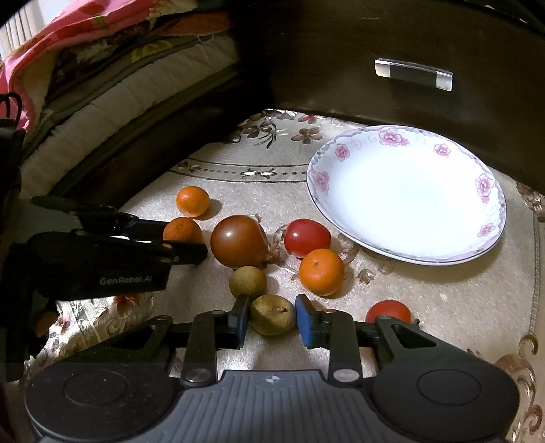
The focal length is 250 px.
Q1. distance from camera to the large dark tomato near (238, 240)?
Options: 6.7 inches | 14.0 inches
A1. 6.7 inches

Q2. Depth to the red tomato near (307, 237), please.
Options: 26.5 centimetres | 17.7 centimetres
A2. 17.7 centimetres

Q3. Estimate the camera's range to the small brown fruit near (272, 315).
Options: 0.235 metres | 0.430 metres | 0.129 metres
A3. 0.129 metres

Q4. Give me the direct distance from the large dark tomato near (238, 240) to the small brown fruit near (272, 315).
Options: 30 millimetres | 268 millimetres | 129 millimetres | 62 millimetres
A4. 62 millimetres

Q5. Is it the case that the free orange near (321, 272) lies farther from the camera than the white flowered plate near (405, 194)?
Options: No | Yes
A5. No

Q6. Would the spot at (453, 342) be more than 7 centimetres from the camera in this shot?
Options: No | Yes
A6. Yes

